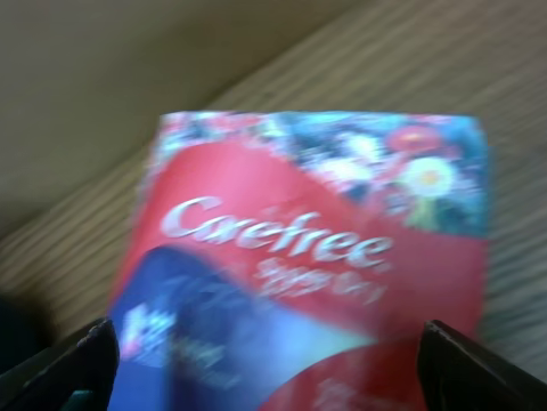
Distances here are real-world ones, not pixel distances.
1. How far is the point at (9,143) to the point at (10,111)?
2.2 cm
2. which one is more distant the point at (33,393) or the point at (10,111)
the point at (10,111)
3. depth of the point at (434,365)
8.6 cm
